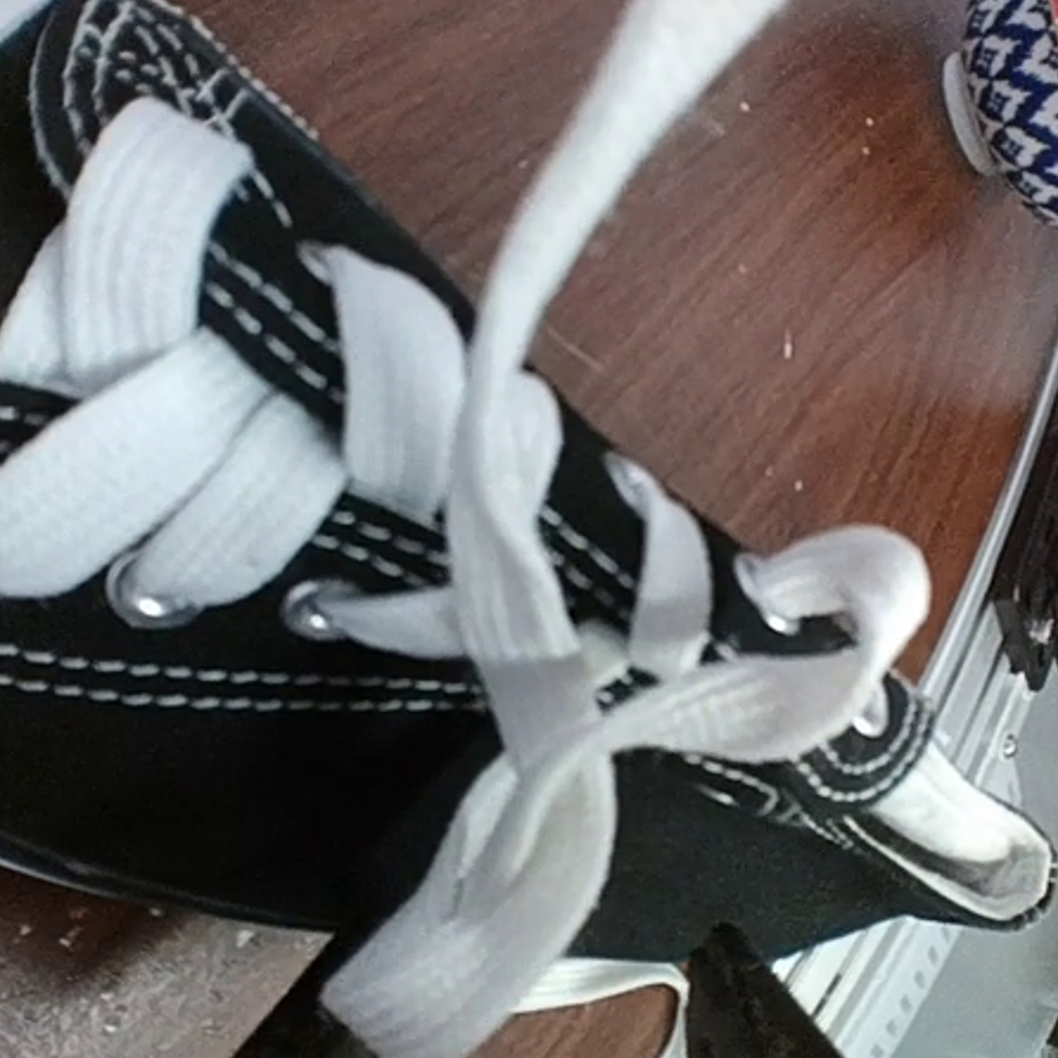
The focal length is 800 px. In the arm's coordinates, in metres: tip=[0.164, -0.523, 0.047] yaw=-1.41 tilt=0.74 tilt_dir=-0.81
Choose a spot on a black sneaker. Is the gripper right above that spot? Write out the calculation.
Black sneaker: pixel (110, 717)
Going straight down, the gripper lands at: (401, 866)
Gap right in the picture ≈ -0.047 m
Gap up in the picture ≈ 0.038 m
Picture right, in the arm's axes = (cos(yaw), sin(yaw)) = (cos(-1.41), sin(-1.41)) = (0.160, -0.987)
Picture up, in the arm's axes = (-sin(yaw), cos(yaw)) = (0.987, 0.160)
Move = gap right × picture right + gap up × picture up = -0.047 × (0.160, -0.987) + 0.038 × (0.987, 0.160) = (0.030, 0.052) m
Goal = tip + move = (0.164, -0.523) + (0.030, 0.052) = (0.194, -0.471) m
Length of the move = √(0.030² + 0.052²) = 0.060 m
Lined up (within 0.02 m)? 0.060 ≥ 0.02, so no
